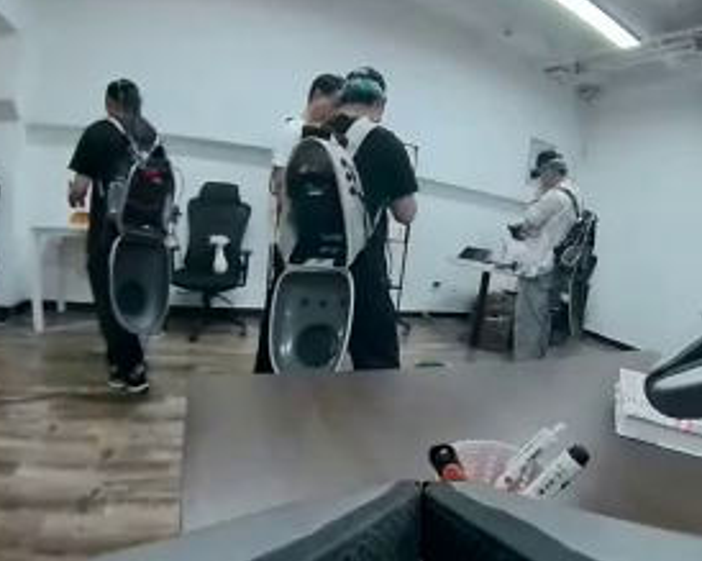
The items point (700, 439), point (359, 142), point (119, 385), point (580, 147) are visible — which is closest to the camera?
point (700, 439)

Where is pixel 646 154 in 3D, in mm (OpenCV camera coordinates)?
(3193, -1436, 3386)

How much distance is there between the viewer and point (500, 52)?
3.670m

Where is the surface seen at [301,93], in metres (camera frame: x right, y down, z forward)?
(-0.457, -1.594, 3.165)

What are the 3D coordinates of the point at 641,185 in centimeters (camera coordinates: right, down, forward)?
(315.0, -108.9, 345.6)

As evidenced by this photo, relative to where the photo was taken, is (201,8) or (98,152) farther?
(201,8)

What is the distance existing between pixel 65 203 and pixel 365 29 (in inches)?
113.21

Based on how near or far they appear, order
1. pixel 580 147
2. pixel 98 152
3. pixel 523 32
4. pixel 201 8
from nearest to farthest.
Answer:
pixel 98 152 → pixel 201 8 → pixel 523 32 → pixel 580 147

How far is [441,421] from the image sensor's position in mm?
494

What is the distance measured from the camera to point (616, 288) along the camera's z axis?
3.713 metres

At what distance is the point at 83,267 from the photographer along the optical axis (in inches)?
112.85

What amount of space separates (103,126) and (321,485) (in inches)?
77.98

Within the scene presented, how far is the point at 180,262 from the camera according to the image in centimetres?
313.1

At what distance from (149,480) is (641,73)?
18.323 ft

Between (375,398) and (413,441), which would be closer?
(413,441)

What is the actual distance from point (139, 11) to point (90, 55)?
50.1 centimetres

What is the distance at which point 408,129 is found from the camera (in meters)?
3.514

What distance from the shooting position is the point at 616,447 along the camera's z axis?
1.418 ft

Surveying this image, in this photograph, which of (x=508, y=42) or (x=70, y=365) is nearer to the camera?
(x=70, y=365)

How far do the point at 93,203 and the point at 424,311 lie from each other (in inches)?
120.37

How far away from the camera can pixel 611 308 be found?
3.763 meters

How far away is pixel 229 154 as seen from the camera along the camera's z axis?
313.3cm

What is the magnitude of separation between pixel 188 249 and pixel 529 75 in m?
3.982
